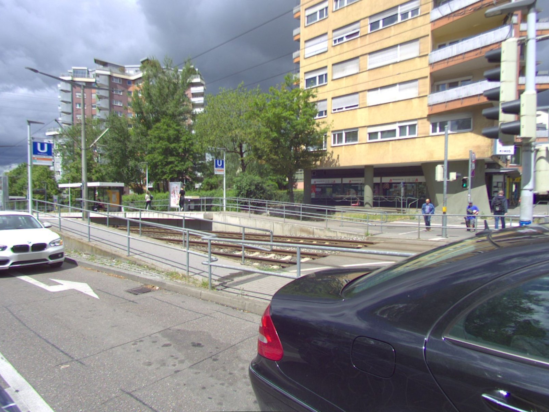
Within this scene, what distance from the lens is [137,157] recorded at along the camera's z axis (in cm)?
6566

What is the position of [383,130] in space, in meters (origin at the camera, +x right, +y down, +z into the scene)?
(8.29, -5.60, 26.75)

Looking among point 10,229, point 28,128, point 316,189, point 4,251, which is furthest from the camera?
point 316,189

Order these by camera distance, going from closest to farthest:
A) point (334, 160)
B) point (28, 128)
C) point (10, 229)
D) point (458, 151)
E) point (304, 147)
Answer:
point (10, 229) < point (28, 128) < point (458, 151) < point (334, 160) < point (304, 147)

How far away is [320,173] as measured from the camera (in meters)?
34.6

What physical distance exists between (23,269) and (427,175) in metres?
25.6

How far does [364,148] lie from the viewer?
90.7 ft

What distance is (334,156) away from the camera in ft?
96.8

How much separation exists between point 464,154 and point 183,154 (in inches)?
1668

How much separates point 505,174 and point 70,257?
2935 centimetres

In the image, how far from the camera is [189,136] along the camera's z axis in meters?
53.9

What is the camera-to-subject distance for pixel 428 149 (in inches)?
969

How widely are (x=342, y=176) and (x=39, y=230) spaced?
27789mm

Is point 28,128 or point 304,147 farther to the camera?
point 304,147

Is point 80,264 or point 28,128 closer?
point 80,264

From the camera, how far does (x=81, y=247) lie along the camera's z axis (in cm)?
978

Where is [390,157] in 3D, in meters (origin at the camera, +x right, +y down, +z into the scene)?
(8.70, -3.55, 26.33)

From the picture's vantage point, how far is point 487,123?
2227 centimetres

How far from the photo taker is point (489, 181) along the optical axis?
2770cm

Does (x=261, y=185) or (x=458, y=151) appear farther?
(x=261, y=185)

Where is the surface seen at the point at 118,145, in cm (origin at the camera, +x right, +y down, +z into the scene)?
(-2463, -929, 5253)

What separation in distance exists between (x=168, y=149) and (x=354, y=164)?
3540 centimetres

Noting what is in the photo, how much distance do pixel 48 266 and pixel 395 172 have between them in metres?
27.6
